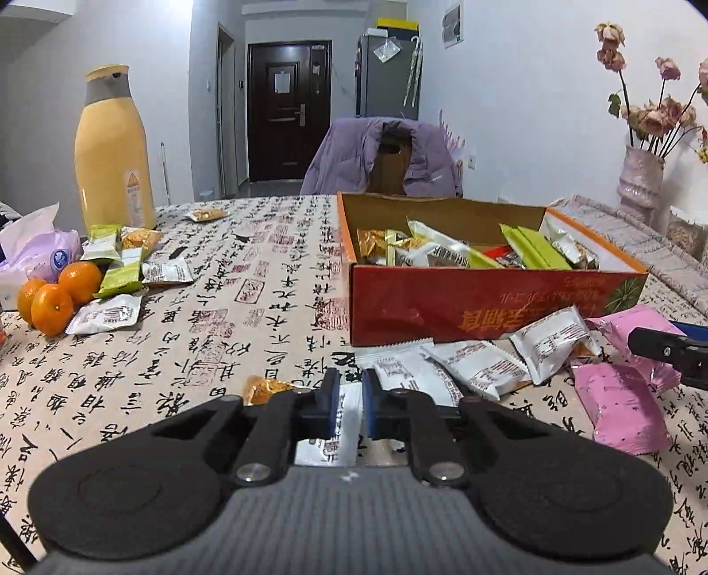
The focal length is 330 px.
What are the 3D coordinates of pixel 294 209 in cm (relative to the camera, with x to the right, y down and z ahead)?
(-10.4, -15.7, 59.1)

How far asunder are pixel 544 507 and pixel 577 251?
326mm

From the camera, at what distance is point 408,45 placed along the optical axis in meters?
2.378

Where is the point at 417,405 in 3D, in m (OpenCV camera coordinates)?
(0.020, 0.033, 0.095)

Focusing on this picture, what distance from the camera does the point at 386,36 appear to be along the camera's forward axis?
7.633 ft

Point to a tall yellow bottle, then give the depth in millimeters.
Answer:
(111, 151), 377 millimeters

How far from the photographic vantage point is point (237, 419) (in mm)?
86

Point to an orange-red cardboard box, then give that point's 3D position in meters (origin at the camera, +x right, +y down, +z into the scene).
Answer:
(487,301), at (0.105, 0.005, 0.242)

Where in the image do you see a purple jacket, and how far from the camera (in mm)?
[347,153], 1147 mm

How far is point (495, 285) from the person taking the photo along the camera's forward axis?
0.235 m

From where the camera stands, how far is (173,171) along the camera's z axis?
7.549 ft

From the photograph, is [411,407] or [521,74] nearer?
[411,407]

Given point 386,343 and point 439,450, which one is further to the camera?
point 386,343

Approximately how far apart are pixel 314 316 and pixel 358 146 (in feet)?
3.365

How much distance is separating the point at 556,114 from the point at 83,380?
5.068 ft

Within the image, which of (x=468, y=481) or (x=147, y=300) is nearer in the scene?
(x=468, y=481)

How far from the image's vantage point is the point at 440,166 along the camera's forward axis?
3.897 ft

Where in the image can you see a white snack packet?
(341, 425)

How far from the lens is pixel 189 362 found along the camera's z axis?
231mm

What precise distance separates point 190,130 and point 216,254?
2.503 meters

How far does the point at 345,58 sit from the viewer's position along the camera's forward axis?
3.714 m
